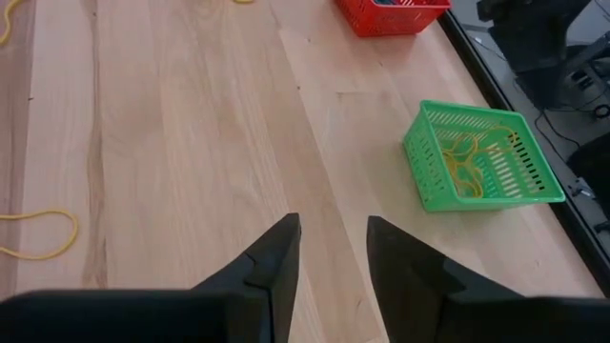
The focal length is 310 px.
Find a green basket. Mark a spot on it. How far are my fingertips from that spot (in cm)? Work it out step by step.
Where the fingertips would meet: at (337, 226), depth ≈ 10.9 cm
Green basket: at (519, 184), depth ≈ 35.5 cm
Ahead = object depth − fingertip depth = 35.5 − 10.9 = 24.6 cm
Right of the fingertips ≈ 23.6 cm
Down from the fingertips ≈ -0.6 cm
Distance = √(ahead² + right² + down²) = √(24.6² + 23.6² + (-0.6)²) = 34.1 cm
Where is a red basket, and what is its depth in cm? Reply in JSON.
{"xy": [376, 19], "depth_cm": 39.9}
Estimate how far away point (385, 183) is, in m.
0.323
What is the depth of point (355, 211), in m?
0.295
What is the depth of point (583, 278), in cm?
35.7
